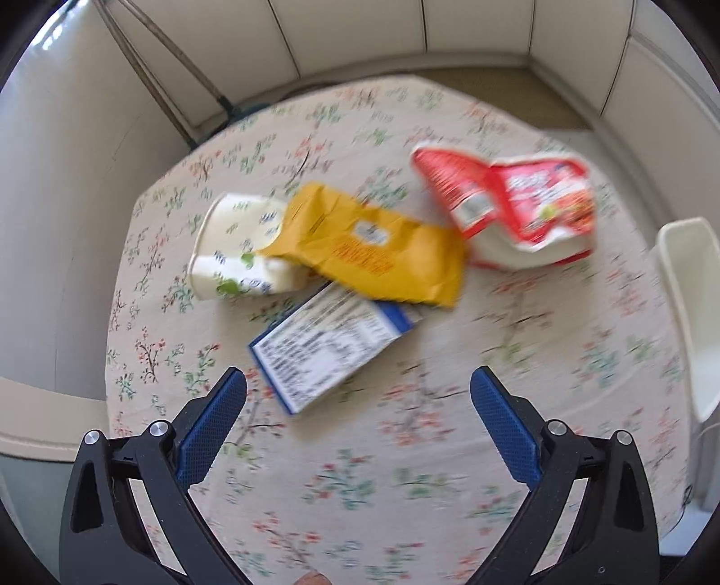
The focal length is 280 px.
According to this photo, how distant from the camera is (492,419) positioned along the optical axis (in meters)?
0.086

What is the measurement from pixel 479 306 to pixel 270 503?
21.0 cm

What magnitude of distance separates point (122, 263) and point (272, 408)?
309 mm

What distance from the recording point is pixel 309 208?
183 mm

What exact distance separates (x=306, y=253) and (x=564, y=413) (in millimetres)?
204

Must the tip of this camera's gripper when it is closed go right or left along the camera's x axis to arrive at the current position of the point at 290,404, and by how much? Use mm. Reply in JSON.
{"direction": "left", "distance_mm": 43}

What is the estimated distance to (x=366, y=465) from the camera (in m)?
0.156

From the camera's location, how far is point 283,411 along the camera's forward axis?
0.584ft

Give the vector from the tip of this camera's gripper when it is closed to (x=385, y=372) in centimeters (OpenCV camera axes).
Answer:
(1.7, 1.6, 4.4)

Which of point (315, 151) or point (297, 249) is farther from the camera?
point (315, 151)

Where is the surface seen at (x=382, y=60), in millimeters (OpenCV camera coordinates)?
(73, -742, 646)

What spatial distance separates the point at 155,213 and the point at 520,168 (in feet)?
1.328

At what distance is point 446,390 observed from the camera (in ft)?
0.536

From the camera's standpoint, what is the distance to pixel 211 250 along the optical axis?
0.181 metres

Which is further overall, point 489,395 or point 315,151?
point 315,151

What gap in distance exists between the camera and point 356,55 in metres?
0.605

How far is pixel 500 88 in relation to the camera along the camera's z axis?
1.996 ft

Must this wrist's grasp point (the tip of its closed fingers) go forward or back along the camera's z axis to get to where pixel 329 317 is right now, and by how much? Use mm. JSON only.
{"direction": "forward", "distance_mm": 42}

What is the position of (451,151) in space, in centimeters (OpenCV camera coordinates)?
(6.4, -10.1, 17.0)

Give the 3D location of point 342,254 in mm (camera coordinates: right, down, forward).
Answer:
(-11, -25, 174)

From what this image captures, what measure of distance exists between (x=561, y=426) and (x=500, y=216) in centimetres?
11.1

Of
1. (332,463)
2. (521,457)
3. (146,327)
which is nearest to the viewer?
(521,457)

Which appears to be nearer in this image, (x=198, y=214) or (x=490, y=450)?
(x=490, y=450)

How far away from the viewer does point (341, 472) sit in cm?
15.7

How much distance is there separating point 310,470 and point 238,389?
0.102 metres

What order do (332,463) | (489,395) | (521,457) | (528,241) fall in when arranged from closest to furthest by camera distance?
(521,457), (489,395), (528,241), (332,463)

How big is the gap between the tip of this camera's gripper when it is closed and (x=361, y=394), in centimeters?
5.2
